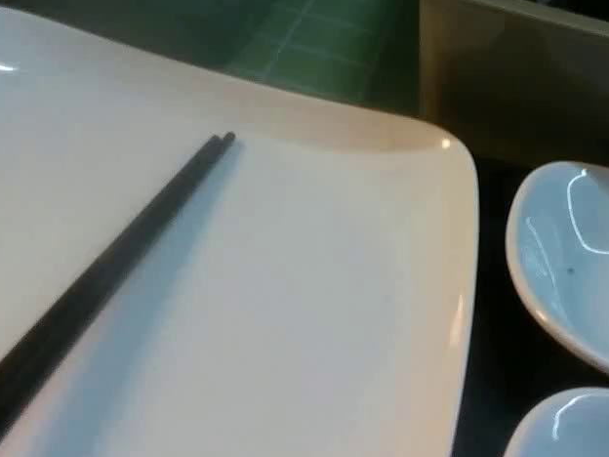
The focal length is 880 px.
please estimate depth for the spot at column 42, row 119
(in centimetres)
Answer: Roughly 39.3 centimetres
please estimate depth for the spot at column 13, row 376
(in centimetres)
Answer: Roughly 29.0 centimetres
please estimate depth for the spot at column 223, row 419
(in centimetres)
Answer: Roughly 28.8 centimetres
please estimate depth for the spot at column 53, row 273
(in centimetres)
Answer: Roughly 32.8 centimetres
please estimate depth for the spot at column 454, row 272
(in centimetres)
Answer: Roughly 35.6 centimetres
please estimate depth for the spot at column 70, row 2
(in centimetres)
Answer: Roughly 44.5 centimetres
